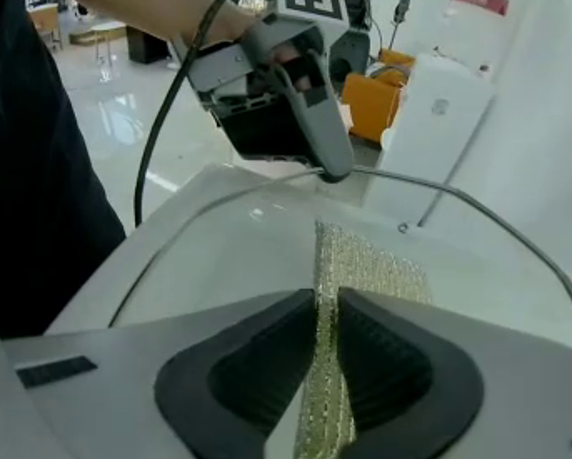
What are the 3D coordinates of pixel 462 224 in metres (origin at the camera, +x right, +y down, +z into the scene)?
(0.584, 0.009, 0.722)

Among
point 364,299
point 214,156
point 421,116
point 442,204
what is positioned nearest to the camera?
point 364,299

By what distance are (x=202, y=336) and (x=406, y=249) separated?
178 mm

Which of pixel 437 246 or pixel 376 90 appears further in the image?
pixel 376 90

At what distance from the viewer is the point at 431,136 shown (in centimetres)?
80.9

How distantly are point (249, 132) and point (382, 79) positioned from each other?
5.084 feet

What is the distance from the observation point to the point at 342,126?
0.19 metres

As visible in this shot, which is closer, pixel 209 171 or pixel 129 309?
pixel 129 309

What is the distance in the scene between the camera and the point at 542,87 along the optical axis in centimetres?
36.1

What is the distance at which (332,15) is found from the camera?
0.526ft

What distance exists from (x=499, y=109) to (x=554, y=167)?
0.43m

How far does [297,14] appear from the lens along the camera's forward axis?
15.4 centimetres

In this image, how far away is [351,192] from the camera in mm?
1514

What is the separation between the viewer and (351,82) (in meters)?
1.39

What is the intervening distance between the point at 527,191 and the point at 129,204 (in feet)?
5.73

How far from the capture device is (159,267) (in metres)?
0.19

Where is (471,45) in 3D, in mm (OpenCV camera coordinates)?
(633, -607, 560)

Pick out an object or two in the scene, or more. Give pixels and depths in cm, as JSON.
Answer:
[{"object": "lid", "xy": [491, 244], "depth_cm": 52.1}]
